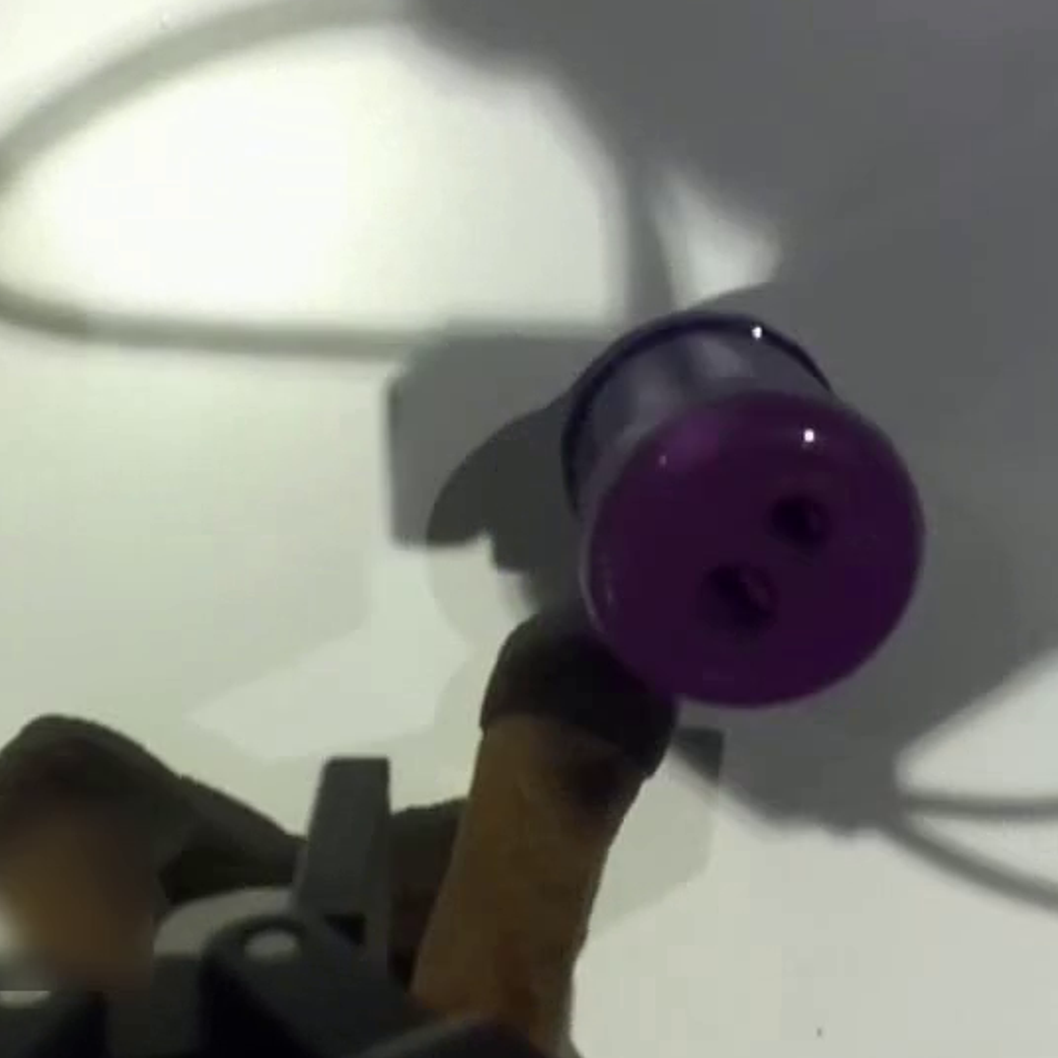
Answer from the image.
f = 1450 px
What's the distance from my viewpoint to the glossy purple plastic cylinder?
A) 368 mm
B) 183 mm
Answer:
B)
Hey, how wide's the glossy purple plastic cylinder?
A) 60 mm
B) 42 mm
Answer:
B)
